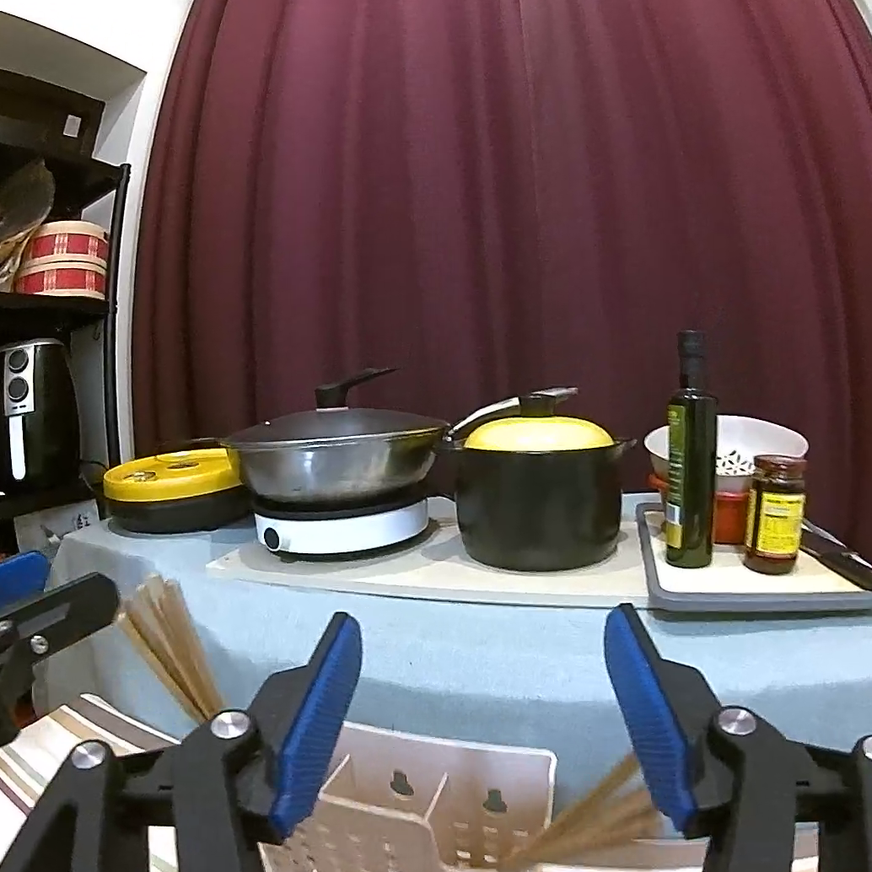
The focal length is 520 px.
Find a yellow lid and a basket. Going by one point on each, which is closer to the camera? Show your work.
Yellow lid: pixel (539, 432), depth ≈ 59.9 cm
Basket: pixel (407, 836), depth ≈ 21.0 cm
Compare the depths: 21.0 < 59.9
Closer: basket
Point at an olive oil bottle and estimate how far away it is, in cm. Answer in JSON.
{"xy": [693, 413], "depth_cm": 52.8}
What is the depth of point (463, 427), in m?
0.742
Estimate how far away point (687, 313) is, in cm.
85.1
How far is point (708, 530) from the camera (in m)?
0.550
